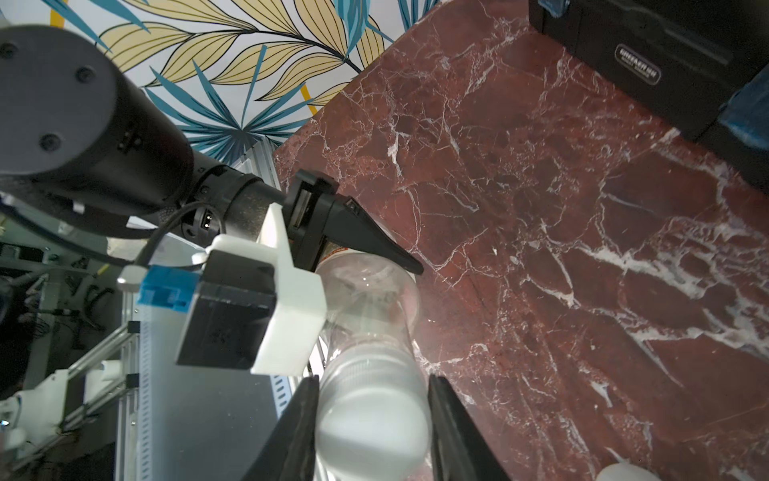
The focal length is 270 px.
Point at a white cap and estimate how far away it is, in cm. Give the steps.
Location: (375, 425)
Edge pixels: (317, 412), (429, 412)
Size in the image = 429 - 317 = 112 px
Real size ~ 3.2 cm
Distance = focal length * real size / size in the image = 270 * 3.2 / 112 = 7.7 cm
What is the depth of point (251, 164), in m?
0.694
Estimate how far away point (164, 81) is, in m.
0.526
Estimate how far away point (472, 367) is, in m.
0.354
